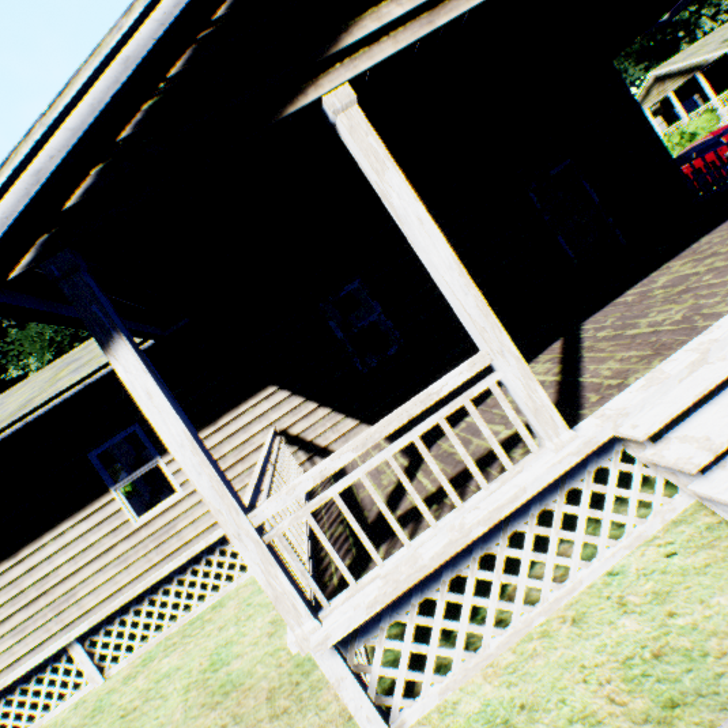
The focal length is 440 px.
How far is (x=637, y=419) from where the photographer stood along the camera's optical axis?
360 cm

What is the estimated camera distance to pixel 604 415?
3.75 metres

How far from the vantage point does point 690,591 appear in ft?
10.7

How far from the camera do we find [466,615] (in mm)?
3648

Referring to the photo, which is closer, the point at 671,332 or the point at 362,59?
the point at 362,59

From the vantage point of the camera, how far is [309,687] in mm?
4602

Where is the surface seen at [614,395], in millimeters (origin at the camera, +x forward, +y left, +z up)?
(4147, -2276, -278)

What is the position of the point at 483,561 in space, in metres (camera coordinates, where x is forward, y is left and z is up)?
(4.81, -1.25, -2.09)

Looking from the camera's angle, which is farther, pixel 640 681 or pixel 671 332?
pixel 671 332

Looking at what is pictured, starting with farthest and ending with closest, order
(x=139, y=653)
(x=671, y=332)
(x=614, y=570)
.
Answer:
(x=139, y=653) → (x=671, y=332) → (x=614, y=570)

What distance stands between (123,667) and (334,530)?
6.02m

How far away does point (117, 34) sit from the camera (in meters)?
2.56

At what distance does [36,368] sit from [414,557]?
4134 cm

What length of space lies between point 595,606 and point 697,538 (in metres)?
0.95

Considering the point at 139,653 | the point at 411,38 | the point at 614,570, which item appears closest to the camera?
the point at 411,38

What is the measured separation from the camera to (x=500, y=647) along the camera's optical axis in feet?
12.1

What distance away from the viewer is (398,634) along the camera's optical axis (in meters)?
4.55

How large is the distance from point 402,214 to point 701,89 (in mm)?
49726

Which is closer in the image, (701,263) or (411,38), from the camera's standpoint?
(411,38)

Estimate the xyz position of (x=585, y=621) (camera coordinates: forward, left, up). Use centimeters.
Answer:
(351, -167, -195)

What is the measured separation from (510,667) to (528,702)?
32cm

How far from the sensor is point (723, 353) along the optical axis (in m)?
3.75

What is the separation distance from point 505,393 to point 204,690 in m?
5.44
